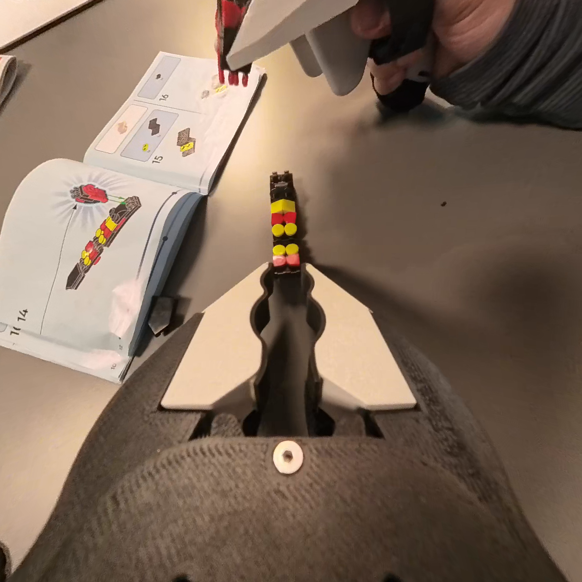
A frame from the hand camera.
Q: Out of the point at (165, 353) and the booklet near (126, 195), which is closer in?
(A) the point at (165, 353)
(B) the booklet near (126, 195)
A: A
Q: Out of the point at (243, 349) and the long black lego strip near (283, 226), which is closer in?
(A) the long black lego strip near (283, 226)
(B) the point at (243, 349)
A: B
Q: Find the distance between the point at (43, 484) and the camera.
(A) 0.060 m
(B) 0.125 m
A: B
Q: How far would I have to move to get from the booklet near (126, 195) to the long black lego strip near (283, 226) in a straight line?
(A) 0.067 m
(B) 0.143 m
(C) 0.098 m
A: C
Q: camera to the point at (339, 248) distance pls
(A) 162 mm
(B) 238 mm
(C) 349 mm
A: A
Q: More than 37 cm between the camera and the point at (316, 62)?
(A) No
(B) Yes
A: A
